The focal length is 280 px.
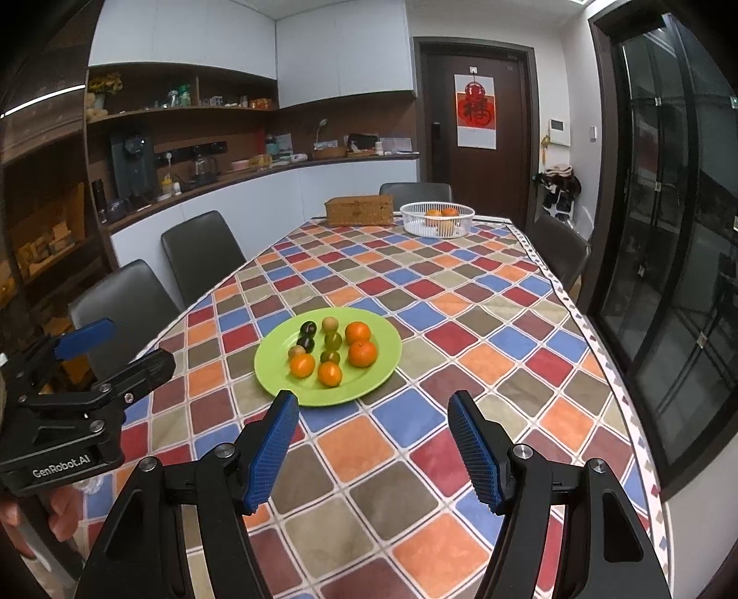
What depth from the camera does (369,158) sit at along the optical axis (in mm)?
1816

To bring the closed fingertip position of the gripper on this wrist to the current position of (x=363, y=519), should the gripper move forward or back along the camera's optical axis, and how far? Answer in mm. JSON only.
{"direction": "forward", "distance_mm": 92}

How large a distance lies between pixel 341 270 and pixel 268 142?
84.20 inches

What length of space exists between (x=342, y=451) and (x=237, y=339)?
11.89 inches

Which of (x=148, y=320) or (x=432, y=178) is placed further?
(x=432, y=178)

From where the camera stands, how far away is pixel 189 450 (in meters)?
0.28

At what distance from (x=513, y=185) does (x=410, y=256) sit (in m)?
1.97

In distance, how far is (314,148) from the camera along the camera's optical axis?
2015mm

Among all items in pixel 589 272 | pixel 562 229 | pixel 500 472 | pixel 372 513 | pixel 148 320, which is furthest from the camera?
pixel 589 272

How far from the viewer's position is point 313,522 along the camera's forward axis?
21.8 cm

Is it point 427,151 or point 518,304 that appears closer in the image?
point 518,304

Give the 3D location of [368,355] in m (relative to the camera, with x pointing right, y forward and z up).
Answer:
(-0.007, 0.384, -0.051)

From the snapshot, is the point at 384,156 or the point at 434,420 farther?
the point at 384,156

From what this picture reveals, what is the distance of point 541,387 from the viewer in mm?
340

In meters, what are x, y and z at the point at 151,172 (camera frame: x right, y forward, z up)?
(-1.177, 1.011, 0.768)

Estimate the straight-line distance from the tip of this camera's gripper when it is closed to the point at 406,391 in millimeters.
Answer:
243

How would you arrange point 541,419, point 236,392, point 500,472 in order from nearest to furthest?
point 500,472
point 541,419
point 236,392

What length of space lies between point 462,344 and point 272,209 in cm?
165.1

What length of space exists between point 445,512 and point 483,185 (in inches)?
97.56

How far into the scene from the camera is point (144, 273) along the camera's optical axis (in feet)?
2.44

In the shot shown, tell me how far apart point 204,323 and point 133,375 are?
1.639 ft

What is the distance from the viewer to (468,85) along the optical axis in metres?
1.66

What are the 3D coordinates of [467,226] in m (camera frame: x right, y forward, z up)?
(0.309, 0.872, 0.301)

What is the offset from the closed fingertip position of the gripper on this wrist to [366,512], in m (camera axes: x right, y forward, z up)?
(-0.008, 0.099, -0.151)

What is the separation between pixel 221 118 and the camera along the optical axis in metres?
1.44

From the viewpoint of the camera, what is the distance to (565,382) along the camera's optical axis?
34.0 cm

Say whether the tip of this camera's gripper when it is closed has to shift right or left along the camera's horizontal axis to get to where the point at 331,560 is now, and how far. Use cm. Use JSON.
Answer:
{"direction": "left", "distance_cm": 3.9}
